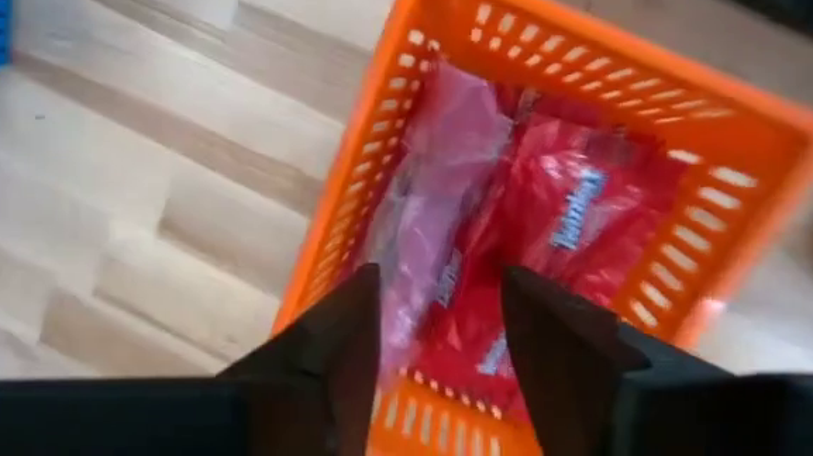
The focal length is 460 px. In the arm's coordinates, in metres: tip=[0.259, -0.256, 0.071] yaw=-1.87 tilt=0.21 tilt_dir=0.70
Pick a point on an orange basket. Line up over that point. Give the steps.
Orange basket: at (751, 141)
Where the gripper would land: (463, 219)
Offset right in the picture ≈ 0.077 m
Offset up in the picture ≈ 0.031 m
Picture right, in the arm's axes = (cos(yaw), sin(yaw)) = (cos(-1.87), sin(-1.87)) = (-0.295, -0.956)
Picture up, in the arm's axes = (-sin(yaw), cos(yaw)) = (0.956, -0.295)
Move = offset right * picture right + offset up * picture up = 0.077 * (-0.295, -0.956) + 0.031 * (0.956, -0.295) = (0.007, -0.083) m
Goal = tip + move = (0.259, -0.256) + (0.007, -0.083) = (0.266, -0.339) m
Length of the move = sqrt(0.007^2 + (-0.083)^2) = 0.083 m
Lined up already (within 0.02 m)? 0.083 >= 0.02, so no
